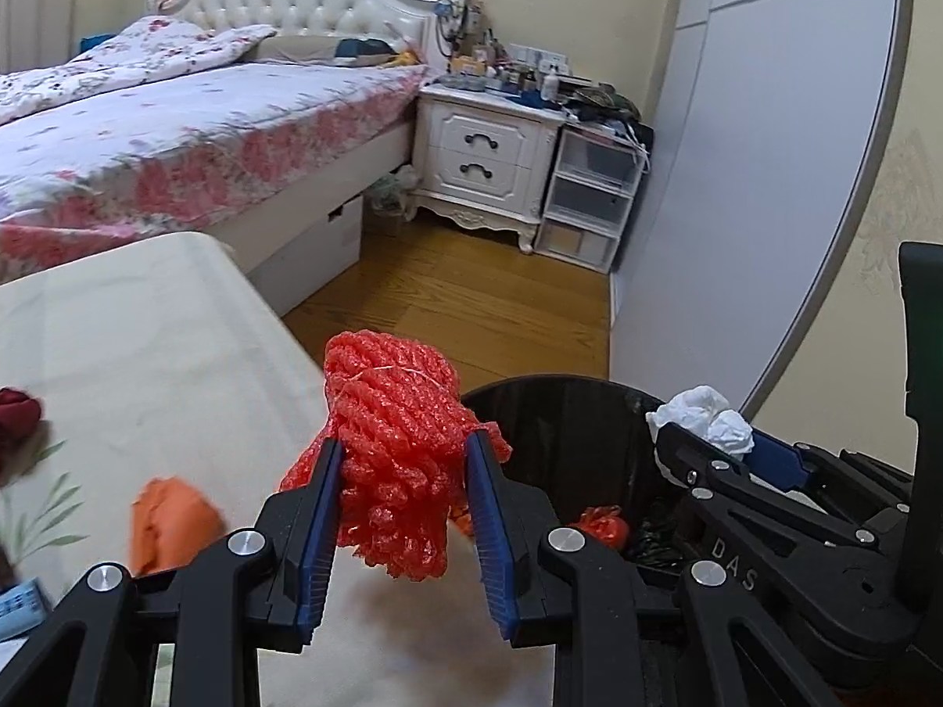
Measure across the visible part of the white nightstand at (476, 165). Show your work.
Actual size ≈ 50.5 cm
Edge pixels: (413, 150), (546, 182)
Apparent size = √((546 - 413)² + (182 - 150)²) = 137 px
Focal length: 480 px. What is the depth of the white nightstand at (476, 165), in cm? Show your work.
Depth = focal length · actual size / apparent size = 480 · 50.5 / 137 = 176.9 cm
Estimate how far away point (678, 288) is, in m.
0.850
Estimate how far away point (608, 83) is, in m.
1.691
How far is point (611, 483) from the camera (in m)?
0.365
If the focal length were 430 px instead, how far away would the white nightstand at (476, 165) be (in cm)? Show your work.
Depth = focal length · actual size / apparent size = 430 · 50.5 / 137 = 158.5 cm
